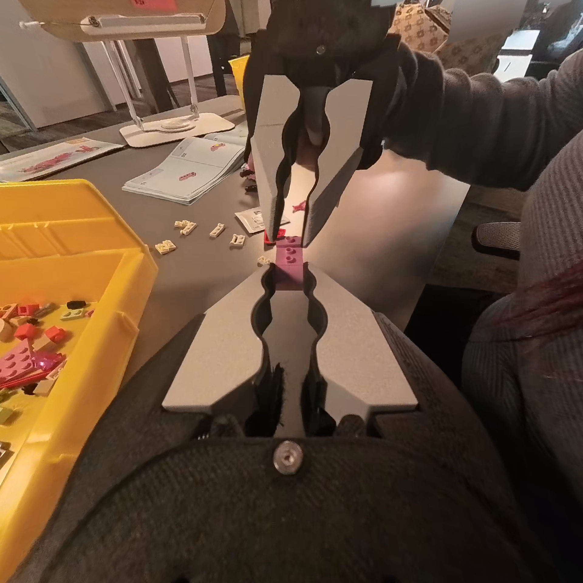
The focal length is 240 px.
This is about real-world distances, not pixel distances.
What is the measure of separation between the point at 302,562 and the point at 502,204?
213.9cm

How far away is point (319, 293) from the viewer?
106 mm

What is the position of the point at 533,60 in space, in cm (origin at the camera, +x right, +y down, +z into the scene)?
(134.8, -128.2, 136.0)

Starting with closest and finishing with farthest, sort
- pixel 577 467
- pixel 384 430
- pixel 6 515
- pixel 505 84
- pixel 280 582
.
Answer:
1. pixel 280 582
2. pixel 384 430
3. pixel 6 515
4. pixel 577 467
5. pixel 505 84

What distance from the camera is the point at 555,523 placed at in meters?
0.147

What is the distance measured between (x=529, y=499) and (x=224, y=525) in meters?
0.230

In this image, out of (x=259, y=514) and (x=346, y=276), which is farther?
(x=346, y=276)

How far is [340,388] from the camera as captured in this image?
0.068m

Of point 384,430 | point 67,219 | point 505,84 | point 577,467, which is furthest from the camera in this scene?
point 505,84

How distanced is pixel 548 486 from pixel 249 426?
18.8cm

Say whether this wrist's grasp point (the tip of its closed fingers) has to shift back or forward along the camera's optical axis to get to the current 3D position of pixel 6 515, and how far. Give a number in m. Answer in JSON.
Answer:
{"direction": "back", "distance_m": 0.064}

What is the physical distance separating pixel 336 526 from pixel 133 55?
3.512 meters

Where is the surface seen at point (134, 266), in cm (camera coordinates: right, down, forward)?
(-11.4, -1.8, 17.7)

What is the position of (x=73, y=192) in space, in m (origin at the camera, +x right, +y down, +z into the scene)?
(-0.140, -0.063, 0.157)

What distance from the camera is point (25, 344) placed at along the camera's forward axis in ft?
0.610

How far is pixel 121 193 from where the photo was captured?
1.178ft

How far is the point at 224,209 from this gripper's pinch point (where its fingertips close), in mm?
218

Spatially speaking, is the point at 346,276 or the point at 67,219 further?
the point at 346,276

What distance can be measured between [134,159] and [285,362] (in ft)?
1.572

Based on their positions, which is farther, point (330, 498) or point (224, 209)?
point (224, 209)

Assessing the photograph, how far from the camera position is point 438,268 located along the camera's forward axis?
1208 mm

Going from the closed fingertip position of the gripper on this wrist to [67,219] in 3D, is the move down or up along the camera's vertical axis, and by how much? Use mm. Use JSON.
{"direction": "up", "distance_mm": 34}

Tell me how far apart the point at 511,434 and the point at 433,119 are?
0.884ft

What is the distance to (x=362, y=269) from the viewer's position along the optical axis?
247 millimetres

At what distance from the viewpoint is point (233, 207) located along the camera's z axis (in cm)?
32.8

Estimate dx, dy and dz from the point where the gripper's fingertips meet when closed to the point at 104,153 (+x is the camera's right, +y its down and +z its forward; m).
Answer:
(-0.355, -0.246, 0.311)

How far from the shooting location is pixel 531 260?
0.176 metres
